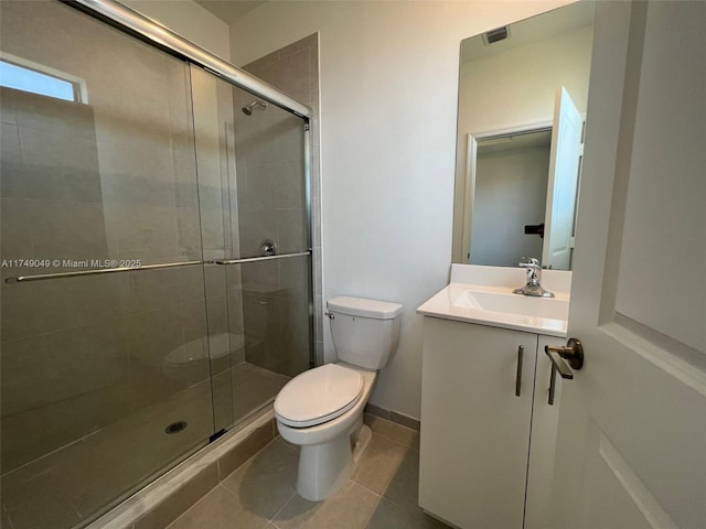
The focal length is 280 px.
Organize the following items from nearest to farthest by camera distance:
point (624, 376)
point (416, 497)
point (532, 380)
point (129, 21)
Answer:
point (624, 376)
point (532, 380)
point (129, 21)
point (416, 497)

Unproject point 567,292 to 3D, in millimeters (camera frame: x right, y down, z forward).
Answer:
(907, 119, 1203)

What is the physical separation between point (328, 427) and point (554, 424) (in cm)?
77

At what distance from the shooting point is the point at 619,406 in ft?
1.31

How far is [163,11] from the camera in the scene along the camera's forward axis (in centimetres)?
167

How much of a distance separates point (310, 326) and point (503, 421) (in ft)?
4.35

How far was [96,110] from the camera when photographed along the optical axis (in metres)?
1.49

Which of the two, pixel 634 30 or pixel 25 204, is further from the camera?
pixel 25 204

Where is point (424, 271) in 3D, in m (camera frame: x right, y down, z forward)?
(0.38, 0.04, 1.51)

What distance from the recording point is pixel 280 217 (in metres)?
1.93

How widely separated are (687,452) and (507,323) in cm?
56

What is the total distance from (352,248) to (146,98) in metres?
1.47

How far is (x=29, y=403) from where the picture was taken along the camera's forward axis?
1.34 metres

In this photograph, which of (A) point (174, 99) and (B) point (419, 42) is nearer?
(B) point (419, 42)

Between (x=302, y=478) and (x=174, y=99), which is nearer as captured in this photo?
(x=302, y=478)

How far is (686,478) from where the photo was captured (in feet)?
0.93

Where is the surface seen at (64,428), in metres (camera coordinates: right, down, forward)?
(-1.46, 0.83, 1.44)

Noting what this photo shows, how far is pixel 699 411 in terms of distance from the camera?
273 mm

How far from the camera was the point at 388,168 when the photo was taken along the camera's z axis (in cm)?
153

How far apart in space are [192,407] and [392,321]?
1259 mm

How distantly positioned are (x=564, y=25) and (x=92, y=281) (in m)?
2.51

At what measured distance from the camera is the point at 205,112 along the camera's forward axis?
1773 mm

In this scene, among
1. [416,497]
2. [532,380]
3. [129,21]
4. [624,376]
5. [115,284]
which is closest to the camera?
[624,376]
